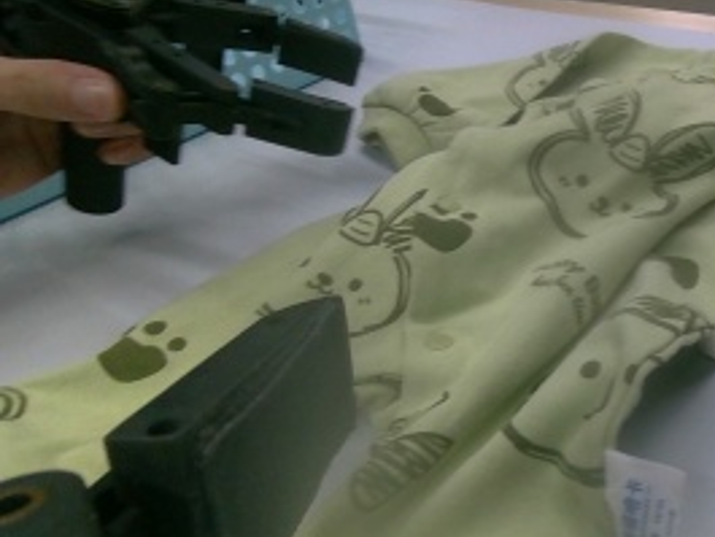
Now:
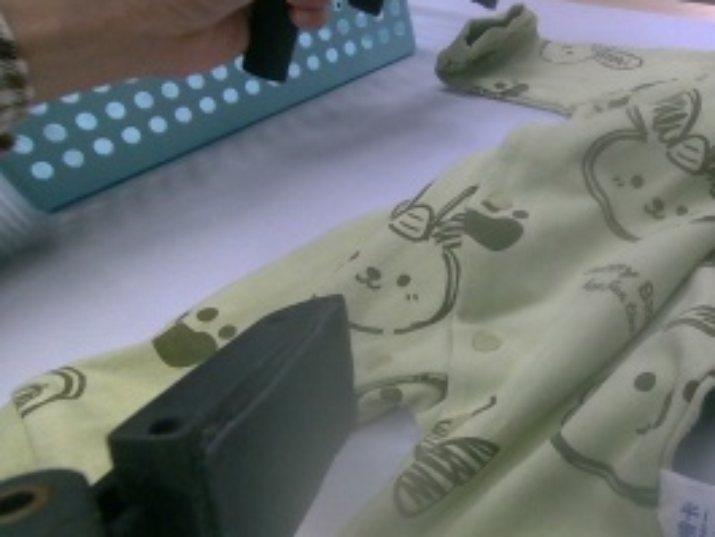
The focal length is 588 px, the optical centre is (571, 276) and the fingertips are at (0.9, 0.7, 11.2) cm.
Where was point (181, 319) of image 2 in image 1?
[127, 334]
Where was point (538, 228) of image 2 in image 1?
[486, 228]
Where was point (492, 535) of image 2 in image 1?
[450, 525]
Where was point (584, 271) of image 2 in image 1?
[532, 268]
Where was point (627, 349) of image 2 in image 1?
[576, 341]
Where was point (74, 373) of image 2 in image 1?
[14, 394]
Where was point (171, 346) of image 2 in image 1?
[118, 361]
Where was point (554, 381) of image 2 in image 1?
[505, 375]
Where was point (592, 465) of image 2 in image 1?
[543, 452]
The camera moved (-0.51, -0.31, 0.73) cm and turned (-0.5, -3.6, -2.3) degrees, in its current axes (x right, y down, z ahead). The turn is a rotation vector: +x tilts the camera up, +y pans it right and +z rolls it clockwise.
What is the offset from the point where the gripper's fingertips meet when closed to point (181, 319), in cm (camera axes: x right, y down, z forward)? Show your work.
Match in image 1: (127, 334)
Lens distortion: small, but the parallax is too slight for a reliable depth
Depth: about 22.5 cm
Right of the camera: about -15.1 cm
Down from the camera: about 1.7 cm
From the fingertips = (right, down, depth) - fingertips = (-15.1, 1.7, 22.5) - (0.9, 0.7, 11.2) = (-16.0, 1.0, 11.3) cm
Would the fingertips close on that exact spot? no
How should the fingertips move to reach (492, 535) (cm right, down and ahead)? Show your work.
Match in image 1: (450, 525)
Lens distortion: small
Without the rotation = (450, 525) rotated by (0.5, 3.6, 2.3) degrees = (479, 512)
Parallax in y = 512 - 535 = -23 px
Pixels from centre = 512 - 276 = 236 px
Depth = (focal length * move down - pixels from centre * move ahead) / parallax = (588 * (-0.31) - 236 * 0.73) / (-23) = (-182.28 - 172.28) / (-23) = -354.56 / (-23) = 15.4 cm
Right of the camera = (x - centre x) * depth / focal length = (492 - 571) * 15.4 / 588 = -2.1 cm
Down from the camera = (y - centre y) * depth / focal length = (535 - 276) * 15.4 / 588 = 6.8 cm
From the fingertips = (right, down, depth) - fingertips = (-2.1, 6.8, 15.4) - (0.9, 0.7, 11.2) = (-3.0, 6.1, 4.2) cm
Would the fingertips close on that exact spot? no
